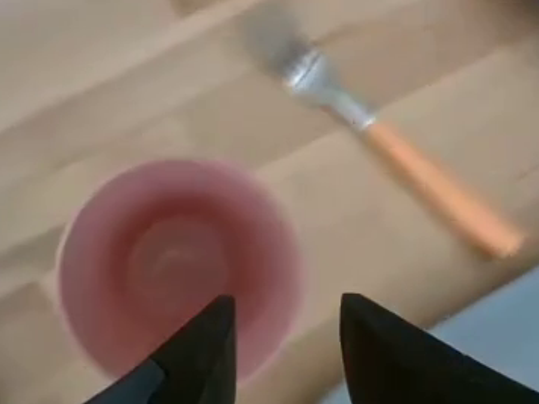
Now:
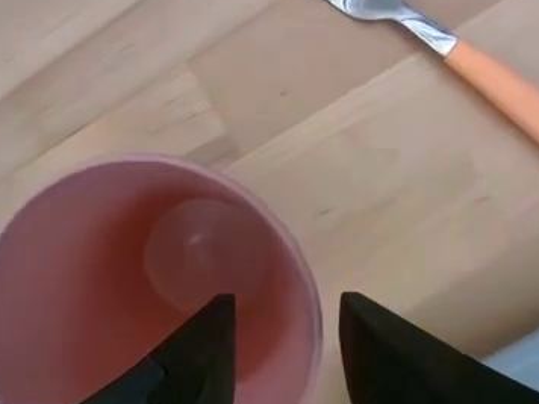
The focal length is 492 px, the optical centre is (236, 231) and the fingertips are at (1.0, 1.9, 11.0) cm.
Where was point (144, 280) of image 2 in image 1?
[130, 279]
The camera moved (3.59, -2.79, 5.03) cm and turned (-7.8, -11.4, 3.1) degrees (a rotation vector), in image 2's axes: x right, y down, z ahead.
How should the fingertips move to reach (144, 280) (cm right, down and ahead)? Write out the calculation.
Same point in image 1: (130, 279)
Lens distortion: small
With the camera's turn undone = (130, 279) rotated by (7.8, 11.4, -3.1) degrees = (231, 214)
Disparity in x = 231 - 144 = 87 px
Pixels from centre = 231 - 236 = -5 px
Depth = (focal length * move right - pixels from centre * move ahead) / disparity = (492 * 3.59 - (-5) * 5.03) / 87 = (1766.28 - (-25.15)) / 87 = 1791.43 / 87 = 20.6 cm
Right of the camera = (x - centre x) * depth / focal length = (144 - 236) * 20.6 / 492 = -3.9 cm
Down from the camera = (y - centre y) * depth / focal length = (280 - 231) * 20.6 / 492 = 2.1 cm
Offset = (right, down, depth) - fingertips = (-3.9, 2.1, 20.6) - (1.0, 1.9, 11.0) = (-4.9, 0.2, 9.6) cm
Would the fingertips close on that exact spot? no
